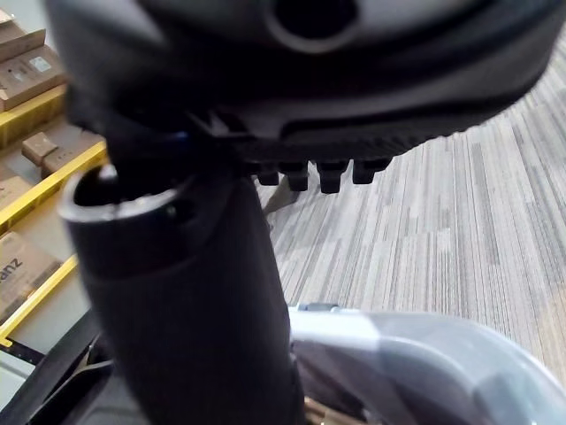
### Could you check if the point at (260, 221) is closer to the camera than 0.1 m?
Yes

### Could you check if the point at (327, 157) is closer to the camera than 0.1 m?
Yes

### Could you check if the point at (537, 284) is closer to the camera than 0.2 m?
No

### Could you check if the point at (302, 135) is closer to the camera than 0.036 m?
No

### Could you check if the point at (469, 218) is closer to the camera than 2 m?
Yes

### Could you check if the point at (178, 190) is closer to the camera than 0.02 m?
No

